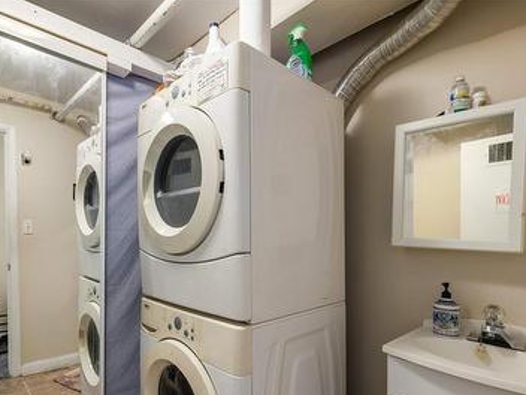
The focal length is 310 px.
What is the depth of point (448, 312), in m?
1.229
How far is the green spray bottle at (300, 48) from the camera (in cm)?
131.2
